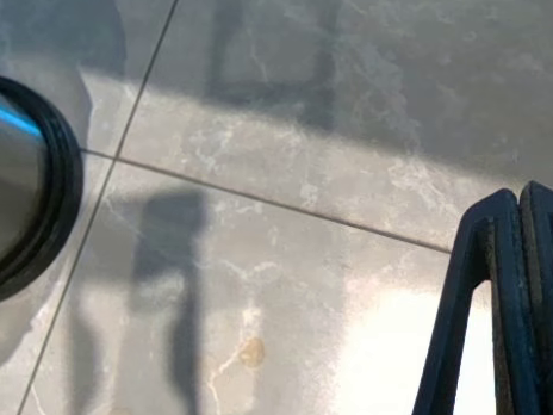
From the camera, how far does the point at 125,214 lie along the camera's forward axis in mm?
740

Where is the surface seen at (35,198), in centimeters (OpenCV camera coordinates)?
(-20.1, -0.6, 72.8)

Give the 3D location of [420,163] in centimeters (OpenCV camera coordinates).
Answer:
(12.7, -3.7, 66.5)

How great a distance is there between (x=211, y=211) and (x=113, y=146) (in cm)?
11.6

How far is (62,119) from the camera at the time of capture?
30.42 inches

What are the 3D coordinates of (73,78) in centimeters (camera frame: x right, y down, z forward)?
(-18.2, -11.9, 78.6)

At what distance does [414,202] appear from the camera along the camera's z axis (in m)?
0.659

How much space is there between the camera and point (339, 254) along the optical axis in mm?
669

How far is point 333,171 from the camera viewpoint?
0.688 metres

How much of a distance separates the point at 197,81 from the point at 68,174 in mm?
141

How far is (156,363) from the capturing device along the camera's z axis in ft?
2.293

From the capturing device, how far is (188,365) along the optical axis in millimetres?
689

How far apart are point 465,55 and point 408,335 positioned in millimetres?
255

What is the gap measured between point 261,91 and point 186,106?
71 millimetres

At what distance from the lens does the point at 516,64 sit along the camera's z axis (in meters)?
0.658

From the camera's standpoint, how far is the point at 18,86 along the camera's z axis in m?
0.786

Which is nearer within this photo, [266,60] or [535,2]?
[535,2]

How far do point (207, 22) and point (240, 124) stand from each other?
107mm

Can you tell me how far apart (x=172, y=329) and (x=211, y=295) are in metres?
0.045
